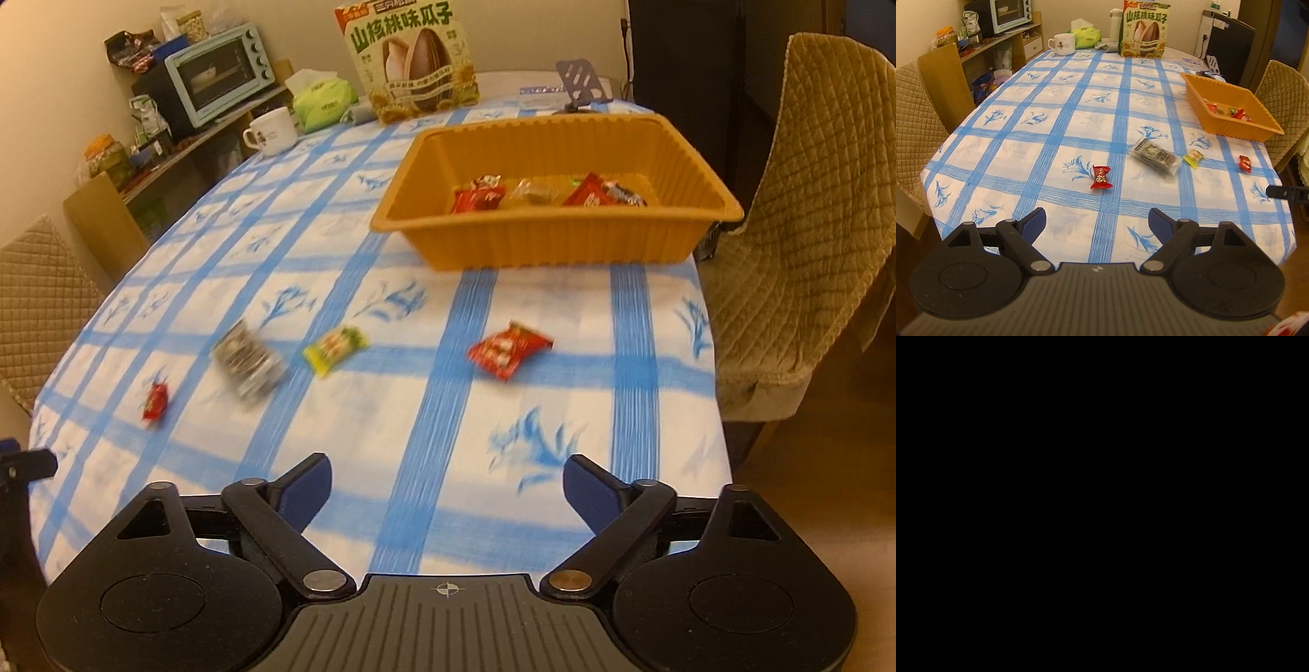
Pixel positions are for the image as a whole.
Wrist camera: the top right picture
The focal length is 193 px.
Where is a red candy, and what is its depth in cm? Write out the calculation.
Pixel: (1101, 178)
Edges: (1100, 165), (1101, 189)
Size in the image = √((1101 - 1100)² + (189 - 165)²) = 24 px
True size ≈ 3.7 cm
Depth = focal length × true size / size in the image = 193 × 3.7 / 24 = 29.8 cm
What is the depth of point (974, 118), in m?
0.411
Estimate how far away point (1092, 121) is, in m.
0.397
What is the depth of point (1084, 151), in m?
0.340
